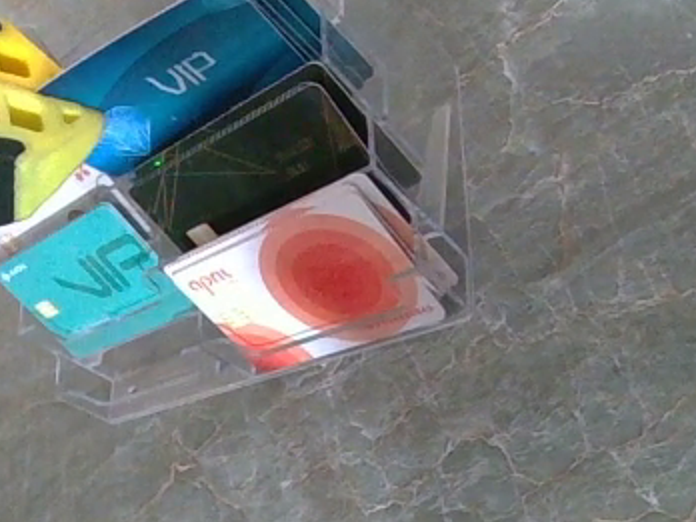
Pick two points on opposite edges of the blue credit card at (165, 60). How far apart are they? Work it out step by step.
Real span ≈ 3.4 cm
Endpoints: (143, 24), (203, 121)
Span in pixels = sqrt((203 - 143)^2 + (121 - 24)^2) = 114 px
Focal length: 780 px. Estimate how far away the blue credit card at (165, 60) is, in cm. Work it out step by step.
Distance = focal length * real span / span in pixels = 780 * 3.4 / 114 = 23.3 cm
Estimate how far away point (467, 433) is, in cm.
24.3
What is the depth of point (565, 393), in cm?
22.5
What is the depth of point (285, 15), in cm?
22.5
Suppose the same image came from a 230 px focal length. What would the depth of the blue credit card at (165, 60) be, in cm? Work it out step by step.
Distance = focal length * real span / span in pixels = 230 * 3.4 / 114 = 6.9 cm
